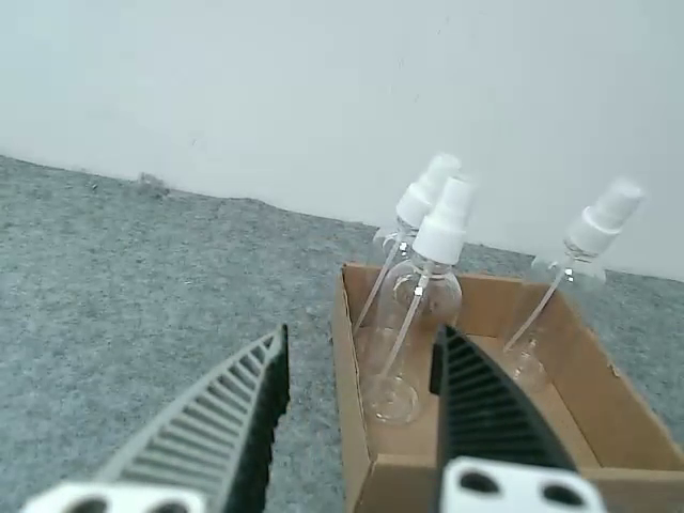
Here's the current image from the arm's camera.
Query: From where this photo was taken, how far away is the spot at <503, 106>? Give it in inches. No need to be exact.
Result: 17
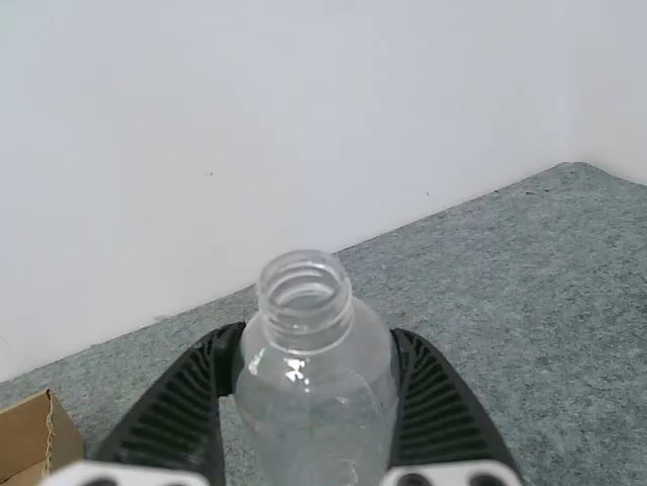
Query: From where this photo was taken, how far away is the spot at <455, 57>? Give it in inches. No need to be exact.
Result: 19
